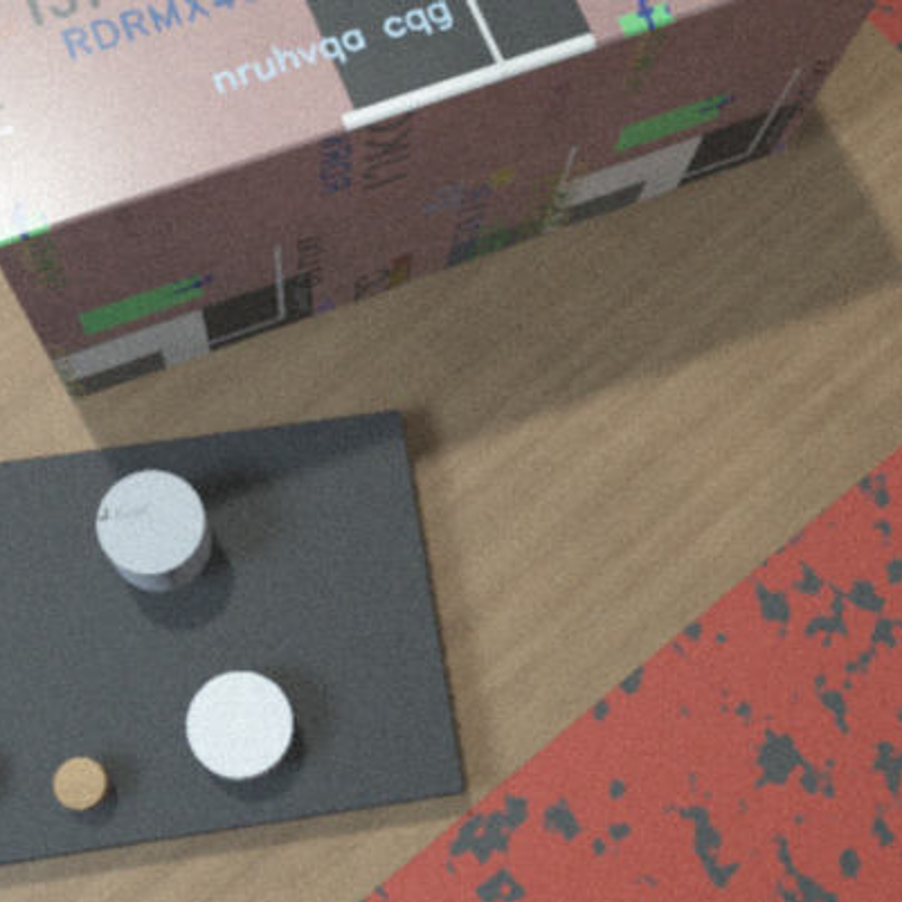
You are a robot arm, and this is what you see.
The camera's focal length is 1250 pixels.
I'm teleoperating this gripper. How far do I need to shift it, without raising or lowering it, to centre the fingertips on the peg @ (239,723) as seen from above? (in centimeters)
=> 5 cm
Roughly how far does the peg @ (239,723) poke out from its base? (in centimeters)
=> 1 cm
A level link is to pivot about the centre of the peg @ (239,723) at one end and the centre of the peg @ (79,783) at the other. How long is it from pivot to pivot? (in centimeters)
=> 4 cm
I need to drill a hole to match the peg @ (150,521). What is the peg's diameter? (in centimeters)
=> 3 cm
